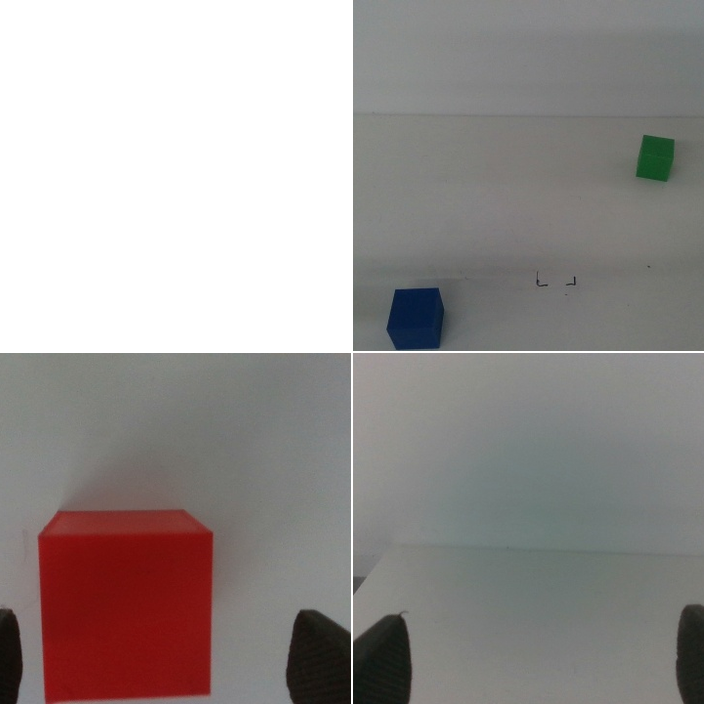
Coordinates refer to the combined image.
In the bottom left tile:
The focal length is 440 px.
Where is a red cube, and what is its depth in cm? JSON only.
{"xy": [126, 604], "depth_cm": 12.1}
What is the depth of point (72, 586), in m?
0.12
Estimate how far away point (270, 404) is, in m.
0.16
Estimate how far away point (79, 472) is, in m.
0.16
